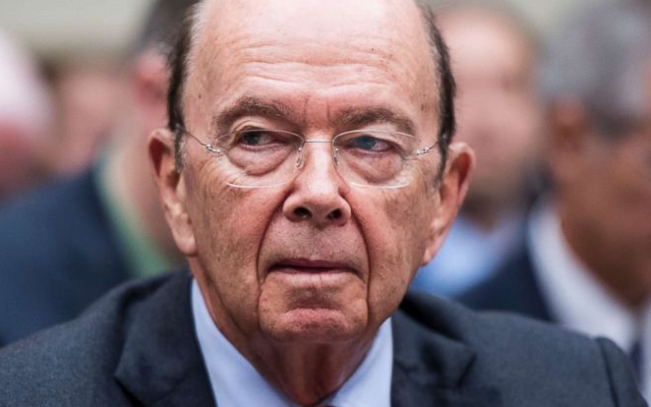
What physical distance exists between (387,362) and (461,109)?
0.42 meters

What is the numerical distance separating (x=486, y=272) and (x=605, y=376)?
9.30 feet

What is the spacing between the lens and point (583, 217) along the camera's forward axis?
3.90 meters

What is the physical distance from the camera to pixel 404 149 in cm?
203

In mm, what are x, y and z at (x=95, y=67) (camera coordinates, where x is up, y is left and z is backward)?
(617, 1039, -6628)

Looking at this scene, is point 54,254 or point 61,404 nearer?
point 61,404

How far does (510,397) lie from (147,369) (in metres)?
0.55

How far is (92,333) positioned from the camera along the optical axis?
6.99ft

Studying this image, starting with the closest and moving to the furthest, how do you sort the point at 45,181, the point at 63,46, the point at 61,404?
the point at 61,404 → the point at 45,181 → the point at 63,46

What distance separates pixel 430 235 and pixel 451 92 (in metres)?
0.21

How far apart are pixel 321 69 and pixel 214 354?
47 centimetres

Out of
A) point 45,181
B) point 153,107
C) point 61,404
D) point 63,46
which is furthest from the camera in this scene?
point 63,46

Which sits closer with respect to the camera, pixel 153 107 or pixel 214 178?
pixel 214 178

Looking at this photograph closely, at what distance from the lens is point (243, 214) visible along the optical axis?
197 centimetres

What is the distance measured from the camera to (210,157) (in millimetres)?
2024

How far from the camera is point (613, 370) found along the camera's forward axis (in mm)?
2310

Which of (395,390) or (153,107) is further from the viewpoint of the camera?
(153,107)

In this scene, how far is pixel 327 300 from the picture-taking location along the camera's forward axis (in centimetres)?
194

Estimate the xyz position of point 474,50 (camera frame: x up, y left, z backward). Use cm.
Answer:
(55, -54, -534)

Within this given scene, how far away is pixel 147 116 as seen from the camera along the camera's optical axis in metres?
3.65

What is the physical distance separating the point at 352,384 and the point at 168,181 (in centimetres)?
41

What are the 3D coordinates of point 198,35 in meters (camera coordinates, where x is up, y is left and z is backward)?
(0.24, 0.18, -2.09)

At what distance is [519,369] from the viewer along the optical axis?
226 cm
